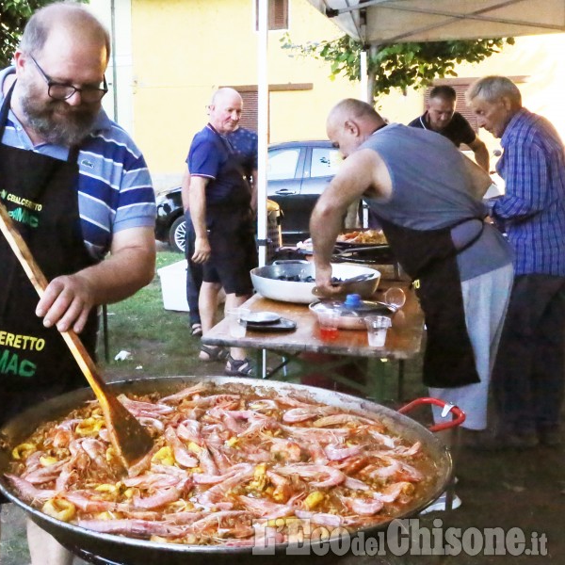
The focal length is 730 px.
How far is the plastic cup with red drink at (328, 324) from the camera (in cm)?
290.4
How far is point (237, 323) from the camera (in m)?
2.96
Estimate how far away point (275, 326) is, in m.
2.88
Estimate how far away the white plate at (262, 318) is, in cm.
293.8
